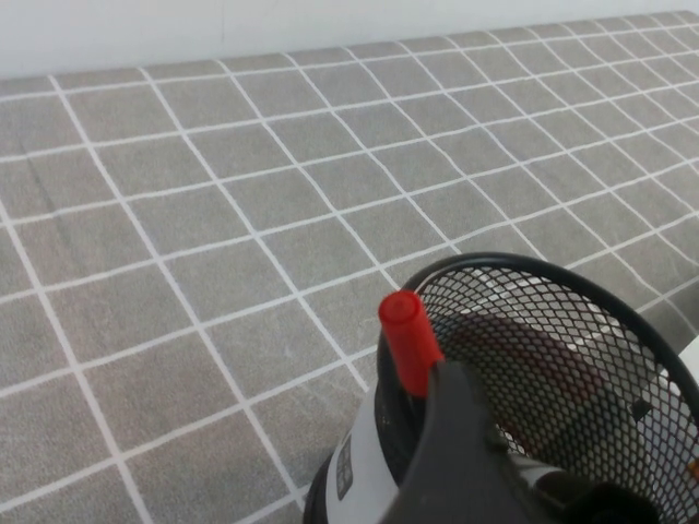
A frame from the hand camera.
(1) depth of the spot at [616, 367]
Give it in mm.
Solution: ~201 mm.
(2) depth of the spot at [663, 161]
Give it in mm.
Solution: ~463 mm.
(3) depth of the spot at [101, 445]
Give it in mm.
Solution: ~230 mm.
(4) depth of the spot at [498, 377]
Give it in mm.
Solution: ~220 mm.
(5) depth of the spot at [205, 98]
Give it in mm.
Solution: ~373 mm.
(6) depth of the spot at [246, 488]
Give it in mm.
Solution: ~233 mm.
